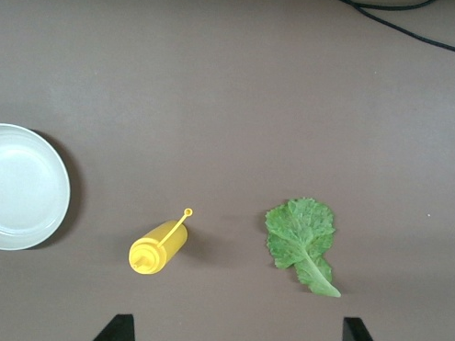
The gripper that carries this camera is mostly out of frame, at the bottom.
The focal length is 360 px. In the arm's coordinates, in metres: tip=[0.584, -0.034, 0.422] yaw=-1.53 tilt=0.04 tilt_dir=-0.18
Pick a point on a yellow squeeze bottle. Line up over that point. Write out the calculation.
Yellow squeeze bottle: at (151, 251)
Where the gripper would land: (254, 211)
Error right in the picture ≈ -0.125 m
Error up in the picture ≈ -0.029 m
Picture right, in the arm's axes = (cos(yaw), sin(yaw)) = (cos(-1.53), sin(-1.53)) = (0.041, -0.999)
Picture up, in the arm's axes = (-sin(yaw), cos(yaw)) = (0.999, 0.041)
Move = error right × picture right + error up × picture up = -0.125 × (0.041, -0.999) + (-0.029) × (0.999, 0.041) = (-0.034, 0.124) m
Target = tip + move = (0.584, -0.034) + (-0.034, 0.124) = (0.550, 0.090) m
Distance to move = √((-0.034)² + 0.124²) = 0.129 m
Lined up already (within 0.02 m)? 0.129 ≥ 0.02, so no
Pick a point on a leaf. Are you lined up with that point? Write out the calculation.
Leaf: at (301, 228)
Where the gripper would land: (254, 211)
Error right in the picture ≈ 0.075 m
Error up in the picture ≈ -0.026 m
Picture right, in the arm's axes = (cos(yaw), sin(yaw)) = (cos(-1.53), sin(-1.53)) = (0.041, -0.999)
Picture up, in the arm's axes = (-sin(yaw), cos(yaw)) = (0.999, 0.041)
Move = error right × picture right + error up × picture up = 0.075 × (0.041, -0.999) + (-0.026) × (0.999, 0.041) = (-0.023, -0.076) m
Target = tip + move = (0.584, -0.034) + (-0.023, -0.076) = (0.561, -0.110) m
Distance to move = √((-0.023)² + (-0.076)²) = 0.079 m
Lined up (within 0.02 m)? 0.079 ≥ 0.02, so no
